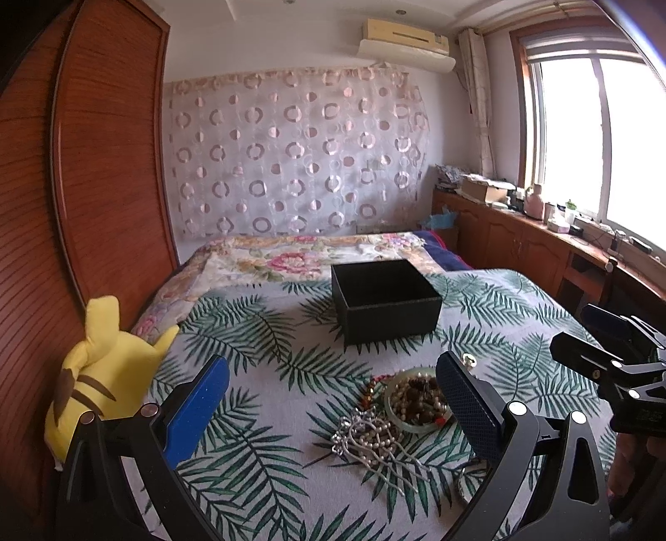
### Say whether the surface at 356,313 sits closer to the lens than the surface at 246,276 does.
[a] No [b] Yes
[b] Yes

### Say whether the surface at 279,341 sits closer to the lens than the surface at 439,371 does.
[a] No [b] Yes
[a] No

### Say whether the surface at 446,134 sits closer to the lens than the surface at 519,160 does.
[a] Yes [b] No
[b] No

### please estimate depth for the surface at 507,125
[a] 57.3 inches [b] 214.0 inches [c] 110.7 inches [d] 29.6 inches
[a] 57.3 inches

